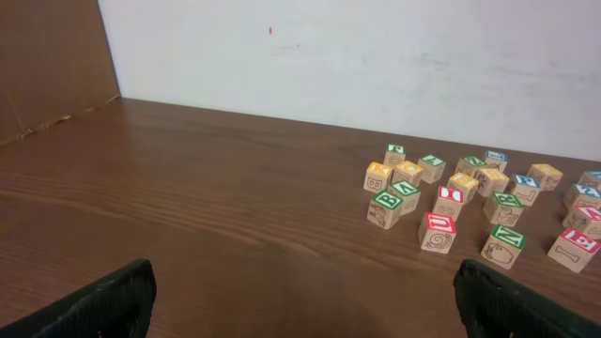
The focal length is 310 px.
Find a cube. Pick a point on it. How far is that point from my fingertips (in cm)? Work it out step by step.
Where the fingertips would meet: pixel (299, 277), depth ≈ 9.5 cm
Cube: pixel (437, 233), depth ≈ 32.3 cm
Ahead = object depth − fingertip depth = 32.3 − 9.5 = 22.8 cm
Right of the fingertips ≈ 14.4 cm
Down from the fingertips ≈ 3.4 cm
Straight-line distance = √(ahead² + right² + down²) = √(22.8² + 14.4² + 3.4²) = 27.2 cm
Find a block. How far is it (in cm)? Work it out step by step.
Pixel: (575, 248)
Edge pixels: (563, 265), (583, 235)
Size in pixels = √((583 − 563)² + (265 − 235)²) = 36 px
True size ≈ 3.8 cm
Depth = focal length × true size / size in pixels = 310 × 3.8 / 36 = 32.7 cm
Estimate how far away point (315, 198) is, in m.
0.408
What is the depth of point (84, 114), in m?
0.600
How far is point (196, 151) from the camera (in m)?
0.497
